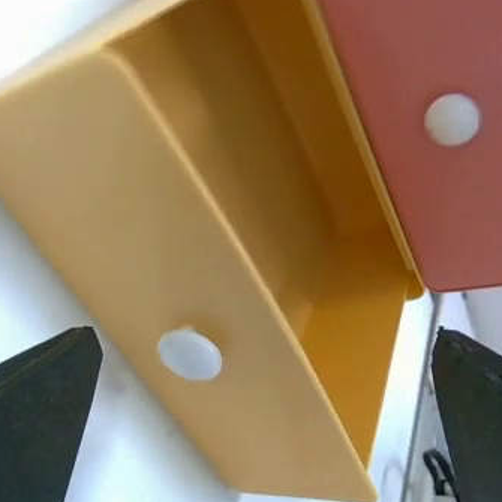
Q1. depth check: the yellow tray @ 182,158 vs the white knob @ 185,351, which is farther
Reply in plain English.
A1. That's the white knob.

Q2. With the gripper opened to 1 centimeter, will the white knob @ 185,351 fit between the fingers? (yes/no)
A2. no

